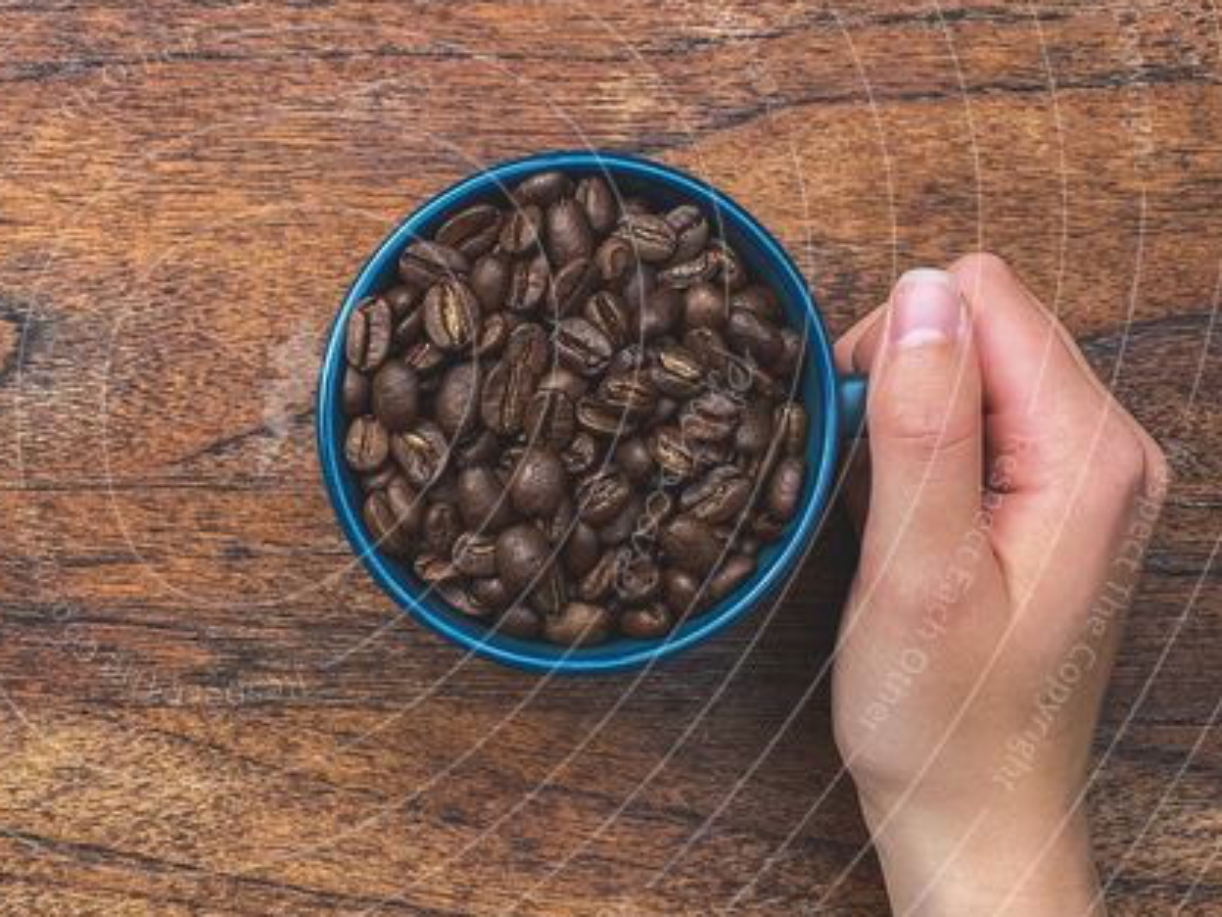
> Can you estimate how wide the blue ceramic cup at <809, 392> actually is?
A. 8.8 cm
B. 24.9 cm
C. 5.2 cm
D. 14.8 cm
A.
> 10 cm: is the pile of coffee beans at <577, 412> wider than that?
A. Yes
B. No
B.
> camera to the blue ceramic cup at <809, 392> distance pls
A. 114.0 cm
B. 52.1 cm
B.
